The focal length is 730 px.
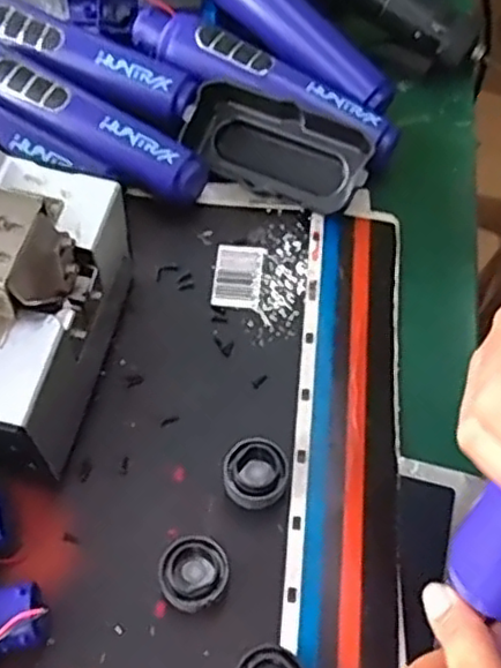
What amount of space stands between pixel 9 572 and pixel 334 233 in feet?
0.793

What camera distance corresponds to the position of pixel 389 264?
1.355 feet

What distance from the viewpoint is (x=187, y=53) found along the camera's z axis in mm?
449

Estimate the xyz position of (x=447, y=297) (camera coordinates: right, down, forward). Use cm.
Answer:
(11.0, -2.1, 40.6)

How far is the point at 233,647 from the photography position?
318 millimetres

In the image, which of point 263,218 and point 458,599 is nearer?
point 458,599

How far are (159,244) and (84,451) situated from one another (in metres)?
0.126

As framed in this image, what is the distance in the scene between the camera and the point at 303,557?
33.5 cm

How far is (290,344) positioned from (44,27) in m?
0.244

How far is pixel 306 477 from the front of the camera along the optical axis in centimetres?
35.2

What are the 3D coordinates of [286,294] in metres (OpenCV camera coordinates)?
(0.020, -0.021, 0.400)

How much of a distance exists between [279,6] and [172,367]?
242 millimetres

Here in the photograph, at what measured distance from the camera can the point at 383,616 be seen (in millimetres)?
325

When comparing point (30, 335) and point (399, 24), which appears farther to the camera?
point (399, 24)

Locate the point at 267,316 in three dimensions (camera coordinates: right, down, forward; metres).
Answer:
(0.009, -0.009, 0.394)

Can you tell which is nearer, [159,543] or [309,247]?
[159,543]

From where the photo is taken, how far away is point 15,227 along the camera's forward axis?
0.293 meters

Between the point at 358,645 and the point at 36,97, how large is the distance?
0.337m

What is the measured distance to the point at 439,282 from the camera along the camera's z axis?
0.412 metres

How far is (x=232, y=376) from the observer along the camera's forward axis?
37.8 centimetres

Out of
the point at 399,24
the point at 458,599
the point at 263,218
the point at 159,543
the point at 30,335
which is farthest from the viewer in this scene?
the point at 399,24

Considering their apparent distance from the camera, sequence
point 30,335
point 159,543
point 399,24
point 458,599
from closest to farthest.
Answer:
point 458,599, point 30,335, point 159,543, point 399,24

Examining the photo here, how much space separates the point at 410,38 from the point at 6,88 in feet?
0.840
